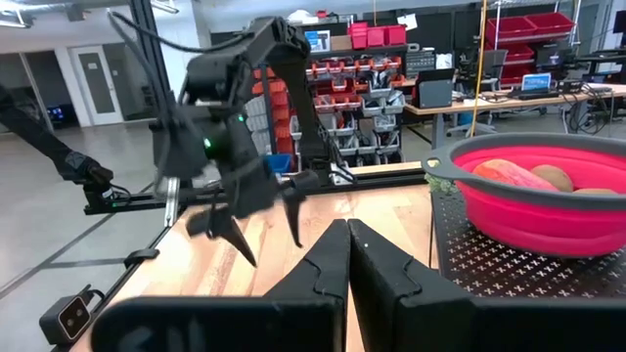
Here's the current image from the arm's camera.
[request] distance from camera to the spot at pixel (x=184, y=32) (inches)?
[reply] approximately 202.0 in
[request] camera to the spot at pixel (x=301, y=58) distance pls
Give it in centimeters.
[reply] approximately 60.2 cm
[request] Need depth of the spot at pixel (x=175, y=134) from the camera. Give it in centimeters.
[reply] approximately 33.2 cm
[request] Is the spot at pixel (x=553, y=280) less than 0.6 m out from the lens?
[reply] yes
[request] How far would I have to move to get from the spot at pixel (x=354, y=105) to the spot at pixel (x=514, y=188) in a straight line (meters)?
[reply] approximately 2.436 m
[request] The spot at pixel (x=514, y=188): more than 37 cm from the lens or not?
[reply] no
